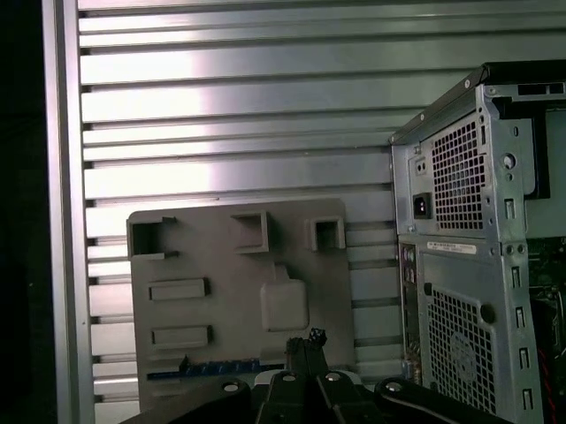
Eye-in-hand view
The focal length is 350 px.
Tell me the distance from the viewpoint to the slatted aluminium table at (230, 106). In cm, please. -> 36.4
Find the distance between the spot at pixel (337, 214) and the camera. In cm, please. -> 35.7
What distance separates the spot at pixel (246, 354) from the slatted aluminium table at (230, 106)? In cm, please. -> 25.4
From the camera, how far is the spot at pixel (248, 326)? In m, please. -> 0.349
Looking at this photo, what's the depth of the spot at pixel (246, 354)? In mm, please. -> 348
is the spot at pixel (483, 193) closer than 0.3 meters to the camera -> Yes
